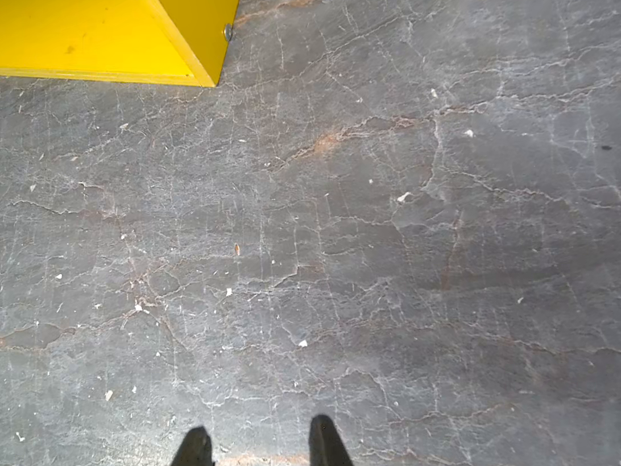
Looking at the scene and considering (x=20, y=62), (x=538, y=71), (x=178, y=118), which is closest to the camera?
(x=538, y=71)

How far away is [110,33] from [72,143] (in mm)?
84

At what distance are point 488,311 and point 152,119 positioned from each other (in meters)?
0.24

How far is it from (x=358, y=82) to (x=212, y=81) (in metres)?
0.10

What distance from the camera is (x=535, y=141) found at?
0.22m

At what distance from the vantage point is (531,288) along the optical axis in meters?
0.21

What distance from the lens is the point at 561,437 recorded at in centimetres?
19.1

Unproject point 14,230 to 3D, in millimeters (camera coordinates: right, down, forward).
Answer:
(-232, -2, 267)

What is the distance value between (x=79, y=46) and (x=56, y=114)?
54 millimetres

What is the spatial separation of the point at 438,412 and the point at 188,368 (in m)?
0.14

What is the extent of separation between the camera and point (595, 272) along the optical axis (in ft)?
0.67

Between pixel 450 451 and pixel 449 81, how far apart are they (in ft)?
0.60

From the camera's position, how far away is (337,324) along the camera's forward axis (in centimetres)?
21.6

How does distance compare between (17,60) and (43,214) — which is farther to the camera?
(17,60)

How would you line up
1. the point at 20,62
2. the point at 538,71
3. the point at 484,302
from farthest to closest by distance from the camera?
the point at 20,62 → the point at 538,71 → the point at 484,302

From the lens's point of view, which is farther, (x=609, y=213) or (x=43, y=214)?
(x=43, y=214)

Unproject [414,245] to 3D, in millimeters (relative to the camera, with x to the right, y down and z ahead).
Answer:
(54, 6, 219)

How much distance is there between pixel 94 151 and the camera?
26.9 cm

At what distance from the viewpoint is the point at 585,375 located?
7.69 inches

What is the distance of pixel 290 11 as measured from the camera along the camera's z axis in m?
0.27

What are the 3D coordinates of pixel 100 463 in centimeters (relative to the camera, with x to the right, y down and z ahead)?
(-13.2, 13.5, 21.9)

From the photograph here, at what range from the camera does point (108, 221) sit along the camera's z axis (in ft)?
0.83

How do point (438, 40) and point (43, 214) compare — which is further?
point (43, 214)
